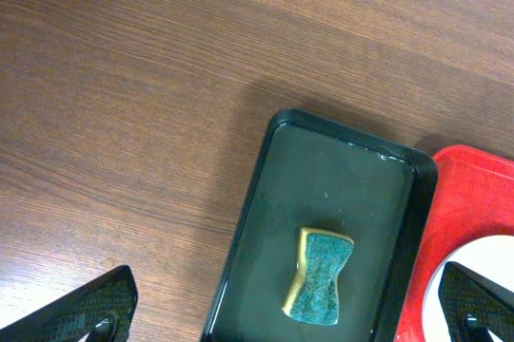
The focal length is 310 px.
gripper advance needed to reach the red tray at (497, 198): 25.2 centimetres
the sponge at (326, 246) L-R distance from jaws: 3.7 centimetres right
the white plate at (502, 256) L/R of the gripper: right
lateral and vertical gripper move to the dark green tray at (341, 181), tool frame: 5.8 centimetres right; 9.3 centimetres down
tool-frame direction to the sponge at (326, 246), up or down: down
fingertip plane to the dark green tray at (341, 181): 24.0 centimetres
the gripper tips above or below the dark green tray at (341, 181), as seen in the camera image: below
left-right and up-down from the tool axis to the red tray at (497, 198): 25.3 centimetres right; 12.2 centimetres down
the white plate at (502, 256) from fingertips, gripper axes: 25.5 centimetres right; 18.3 centimetres down; 21.6 centimetres forward
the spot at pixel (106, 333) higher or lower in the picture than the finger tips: lower
